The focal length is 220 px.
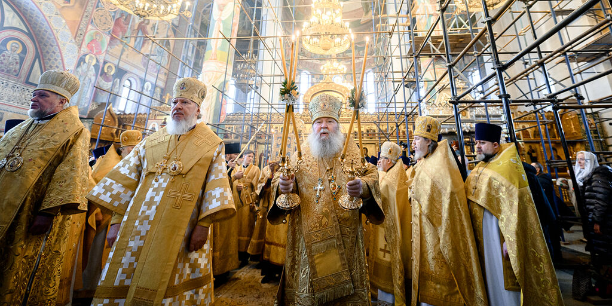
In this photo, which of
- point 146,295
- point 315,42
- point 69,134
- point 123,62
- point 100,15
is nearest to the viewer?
point 146,295

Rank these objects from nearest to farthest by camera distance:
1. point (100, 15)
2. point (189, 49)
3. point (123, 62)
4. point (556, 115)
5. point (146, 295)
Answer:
point (146, 295)
point (556, 115)
point (100, 15)
point (123, 62)
point (189, 49)

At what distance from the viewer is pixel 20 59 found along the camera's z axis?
9.90 m

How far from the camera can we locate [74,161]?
2045 mm

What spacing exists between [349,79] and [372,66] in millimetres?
2437

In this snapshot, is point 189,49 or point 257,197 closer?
point 257,197

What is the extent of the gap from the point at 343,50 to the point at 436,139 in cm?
895

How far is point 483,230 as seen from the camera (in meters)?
2.23

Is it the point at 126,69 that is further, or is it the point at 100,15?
the point at 126,69

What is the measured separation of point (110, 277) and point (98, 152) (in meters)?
3.64

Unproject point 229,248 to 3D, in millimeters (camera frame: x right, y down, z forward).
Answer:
(-1258, 1561, 3543)

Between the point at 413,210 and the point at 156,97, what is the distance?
21.9 meters

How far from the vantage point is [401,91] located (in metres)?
14.6

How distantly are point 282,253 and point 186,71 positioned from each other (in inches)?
870

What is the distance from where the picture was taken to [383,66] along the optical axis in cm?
659

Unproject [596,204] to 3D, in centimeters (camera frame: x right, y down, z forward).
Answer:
(408, 73, 304)

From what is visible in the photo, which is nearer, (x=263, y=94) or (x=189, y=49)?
(x=263, y=94)

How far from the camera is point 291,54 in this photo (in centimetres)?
133

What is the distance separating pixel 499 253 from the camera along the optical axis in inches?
84.5

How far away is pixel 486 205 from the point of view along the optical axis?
2.18 meters

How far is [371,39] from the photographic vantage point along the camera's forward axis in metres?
18.4

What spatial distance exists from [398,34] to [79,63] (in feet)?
48.6

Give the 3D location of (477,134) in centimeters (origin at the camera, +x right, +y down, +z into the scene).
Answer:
(203, -22, 256)
